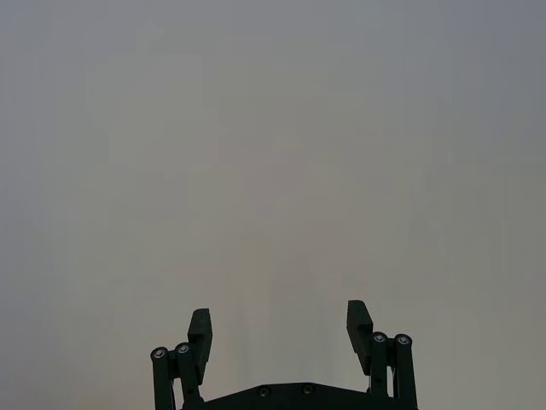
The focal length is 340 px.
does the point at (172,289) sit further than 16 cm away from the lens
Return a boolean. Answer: true
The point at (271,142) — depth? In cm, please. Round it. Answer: 30 cm
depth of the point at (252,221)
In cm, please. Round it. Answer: 32 cm
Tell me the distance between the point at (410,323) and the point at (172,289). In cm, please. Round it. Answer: 24 cm
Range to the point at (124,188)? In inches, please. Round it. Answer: 12 in
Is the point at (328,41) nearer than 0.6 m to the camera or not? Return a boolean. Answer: true
